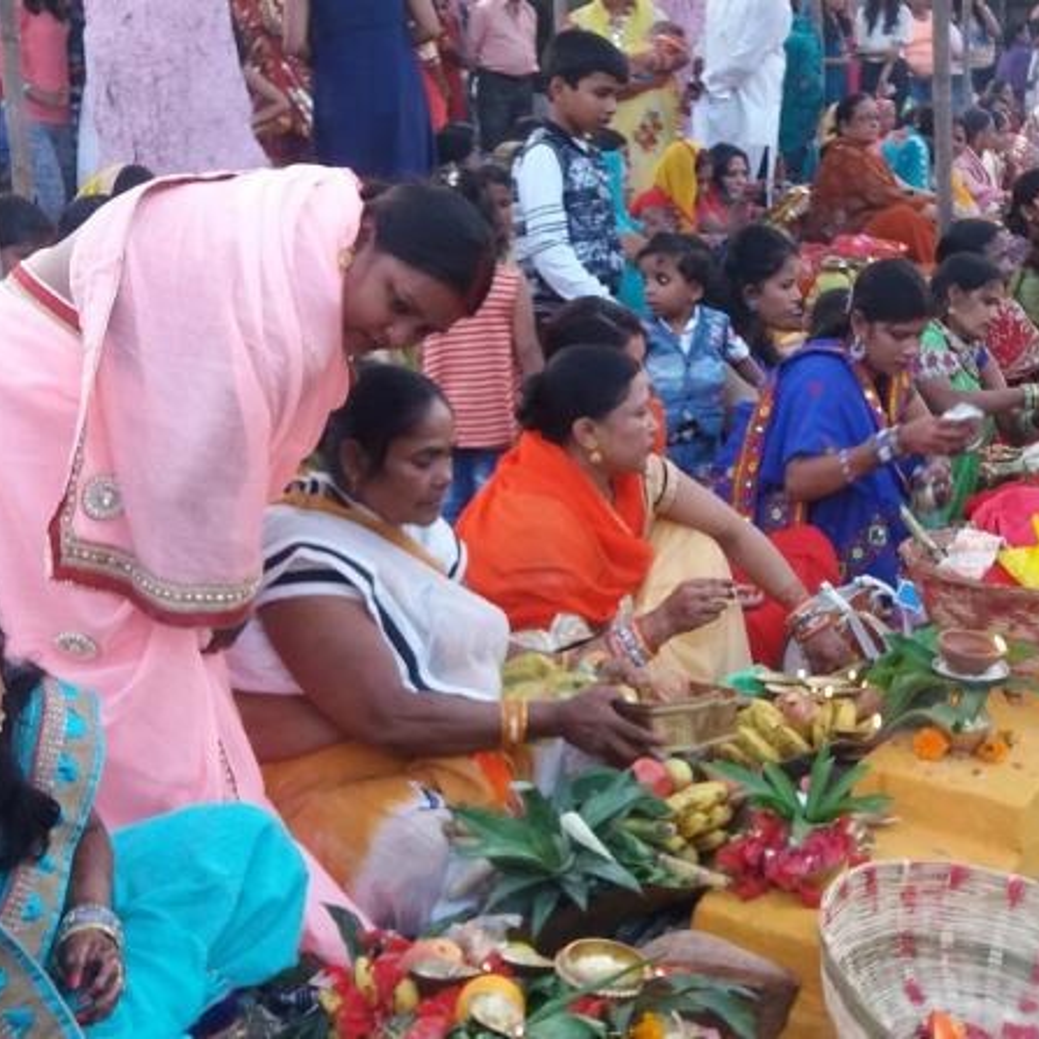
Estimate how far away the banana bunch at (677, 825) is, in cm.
322.1
